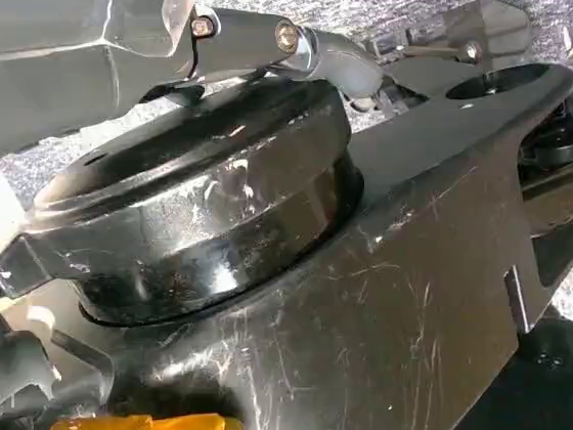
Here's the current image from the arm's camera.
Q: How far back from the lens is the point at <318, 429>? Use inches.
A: around 4.7 inches
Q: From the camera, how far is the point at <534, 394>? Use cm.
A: around 21.4 centimetres
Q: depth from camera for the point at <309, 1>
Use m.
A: around 0.397 metres
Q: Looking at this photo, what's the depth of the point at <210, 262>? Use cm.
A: around 10.7 centimetres
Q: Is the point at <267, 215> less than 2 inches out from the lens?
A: no
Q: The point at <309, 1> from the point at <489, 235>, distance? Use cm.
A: around 32.4 centimetres
